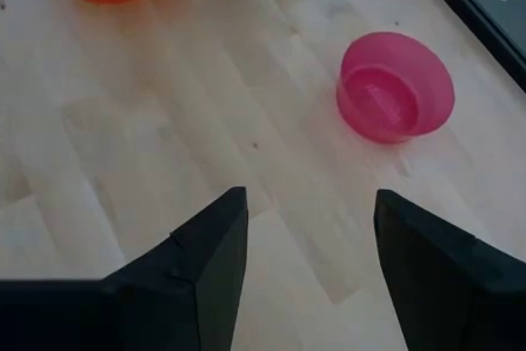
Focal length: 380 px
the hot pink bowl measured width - 11.7 centimeters
